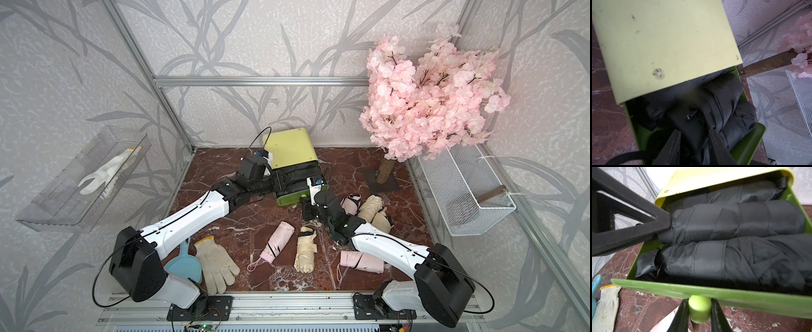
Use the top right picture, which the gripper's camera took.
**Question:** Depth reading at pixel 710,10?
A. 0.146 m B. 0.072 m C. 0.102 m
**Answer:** A.

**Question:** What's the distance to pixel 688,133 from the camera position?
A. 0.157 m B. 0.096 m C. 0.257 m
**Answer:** B.

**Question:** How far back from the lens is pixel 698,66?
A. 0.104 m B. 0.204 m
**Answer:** A.

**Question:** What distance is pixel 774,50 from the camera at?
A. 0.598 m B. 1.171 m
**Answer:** A.

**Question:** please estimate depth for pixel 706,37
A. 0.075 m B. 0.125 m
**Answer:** B.

